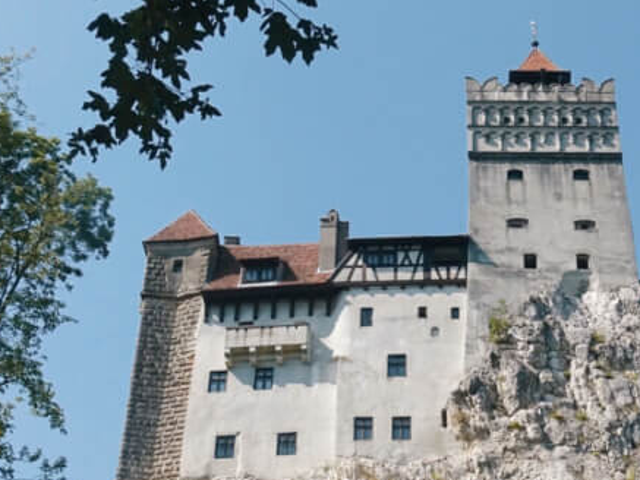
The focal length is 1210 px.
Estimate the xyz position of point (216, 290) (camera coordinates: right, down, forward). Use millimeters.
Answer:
(-3907, 1928, 46235)

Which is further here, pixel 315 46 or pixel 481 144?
pixel 481 144

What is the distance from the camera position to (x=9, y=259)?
28.0 meters

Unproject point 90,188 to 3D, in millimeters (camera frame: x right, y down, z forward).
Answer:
(-5501, -1239, 29607)

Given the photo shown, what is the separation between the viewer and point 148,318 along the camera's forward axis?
46.7 meters

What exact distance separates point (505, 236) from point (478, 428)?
897 centimetres

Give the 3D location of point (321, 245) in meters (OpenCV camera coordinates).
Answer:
(0.09, 0.22, 48.42)

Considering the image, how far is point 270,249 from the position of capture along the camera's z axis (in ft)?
164

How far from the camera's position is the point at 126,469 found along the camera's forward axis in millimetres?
42993

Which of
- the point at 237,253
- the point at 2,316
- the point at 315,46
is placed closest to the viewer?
the point at 315,46

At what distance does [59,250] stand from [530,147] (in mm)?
25824

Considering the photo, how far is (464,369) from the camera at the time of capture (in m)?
43.1

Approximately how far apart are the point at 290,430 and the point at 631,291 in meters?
13.8

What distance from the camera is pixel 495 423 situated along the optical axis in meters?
41.0

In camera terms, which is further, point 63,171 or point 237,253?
point 237,253

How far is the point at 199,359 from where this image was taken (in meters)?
45.1

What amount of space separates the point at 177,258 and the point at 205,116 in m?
40.5

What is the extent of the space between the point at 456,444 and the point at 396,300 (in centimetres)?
644

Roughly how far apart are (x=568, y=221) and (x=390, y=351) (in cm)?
927

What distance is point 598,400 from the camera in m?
41.1

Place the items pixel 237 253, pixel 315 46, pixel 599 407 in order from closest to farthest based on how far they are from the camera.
pixel 315 46 < pixel 599 407 < pixel 237 253

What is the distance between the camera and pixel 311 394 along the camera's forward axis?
43.4 meters

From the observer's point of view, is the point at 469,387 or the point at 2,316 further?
the point at 469,387
